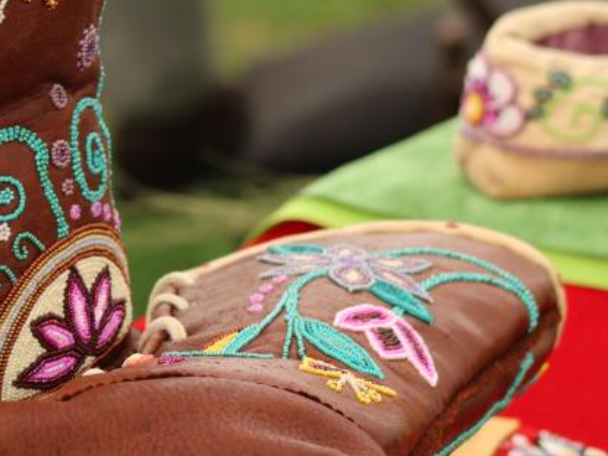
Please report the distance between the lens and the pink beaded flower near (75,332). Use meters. Roughly 0.949 m from the viewpoint.
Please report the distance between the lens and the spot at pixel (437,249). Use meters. Roughly 1.033 m from the viewpoint.
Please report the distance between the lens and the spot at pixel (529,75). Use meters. Roughly 1.321 m from the viewpoint.
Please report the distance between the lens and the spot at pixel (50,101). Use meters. Roughly 0.943 m from the viewpoint.
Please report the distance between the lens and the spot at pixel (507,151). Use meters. Roughly 1.331 m from the viewpoint.
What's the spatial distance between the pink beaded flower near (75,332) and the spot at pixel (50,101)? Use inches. Looks like 3.2 in.
